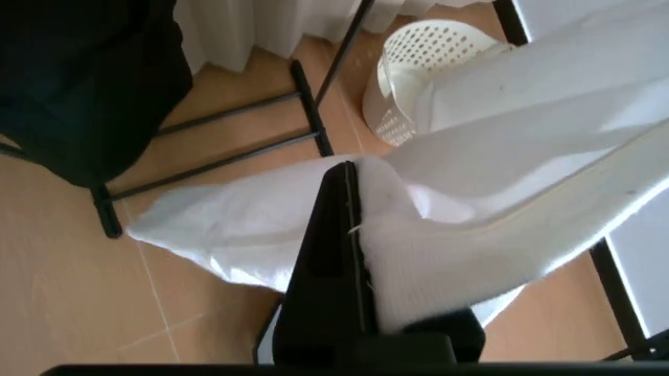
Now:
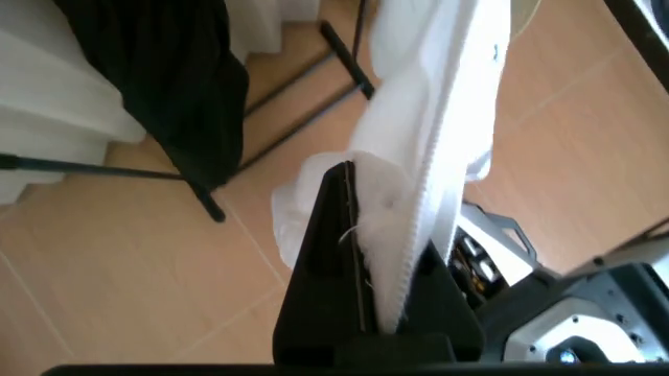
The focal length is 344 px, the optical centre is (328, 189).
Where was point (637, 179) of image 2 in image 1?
[543, 290]
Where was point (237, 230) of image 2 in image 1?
[132, 251]
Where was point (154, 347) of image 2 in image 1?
out of view
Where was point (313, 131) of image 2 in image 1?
[253, 164]
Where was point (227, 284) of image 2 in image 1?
[96, 316]
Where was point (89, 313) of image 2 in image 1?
out of view
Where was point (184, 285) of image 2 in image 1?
[35, 307]
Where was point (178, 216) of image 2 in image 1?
[60, 218]
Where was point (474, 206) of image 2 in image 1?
hidden
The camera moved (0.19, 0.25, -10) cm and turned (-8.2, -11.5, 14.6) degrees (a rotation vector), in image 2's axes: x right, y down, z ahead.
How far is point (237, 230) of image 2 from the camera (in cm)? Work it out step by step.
In image 1: (132, 251)
Lens distortion: small
With the camera's turn undone = (132, 251) rotated by (8.2, 11.5, -14.6) degrees = (231, 233)
Disparity in x = 231 - 237 = -6 px, too small to triangulate
Estimated depth ≈ 133.7 cm
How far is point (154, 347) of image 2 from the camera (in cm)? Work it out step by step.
In image 1: out of view, so can't triangulate
Estimated depth ≈ 131.3 cm
